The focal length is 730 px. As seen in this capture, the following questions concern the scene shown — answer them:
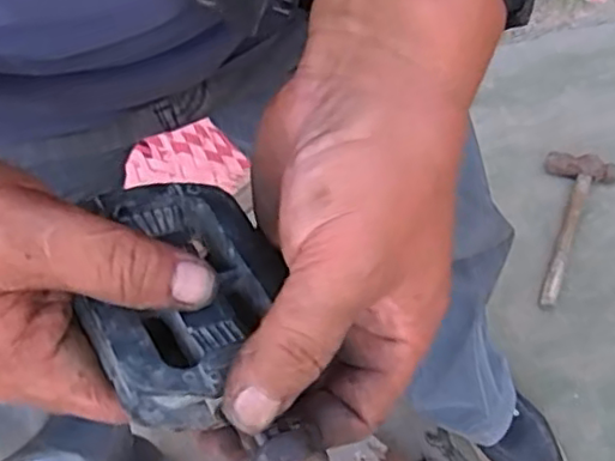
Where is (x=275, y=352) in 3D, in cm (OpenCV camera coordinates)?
(-0.9, 3.7, 21.5)

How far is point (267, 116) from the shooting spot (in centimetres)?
26.3

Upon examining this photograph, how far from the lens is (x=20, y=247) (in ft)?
0.743

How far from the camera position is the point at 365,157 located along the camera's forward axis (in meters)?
0.223

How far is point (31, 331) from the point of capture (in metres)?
0.236

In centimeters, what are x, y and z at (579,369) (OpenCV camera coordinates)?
(40.0, 20.4, 101.1)

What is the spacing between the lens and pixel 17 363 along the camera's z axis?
0.235 m

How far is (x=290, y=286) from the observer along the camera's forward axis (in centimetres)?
21.9

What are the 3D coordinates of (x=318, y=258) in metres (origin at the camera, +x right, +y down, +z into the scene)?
(0.004, 0.009, 0.218)

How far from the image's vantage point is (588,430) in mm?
957

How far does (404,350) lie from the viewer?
0.245m

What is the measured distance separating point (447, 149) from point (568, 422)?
852mm

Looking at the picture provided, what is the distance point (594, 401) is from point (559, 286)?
0.194m

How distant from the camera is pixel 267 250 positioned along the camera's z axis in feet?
0.912
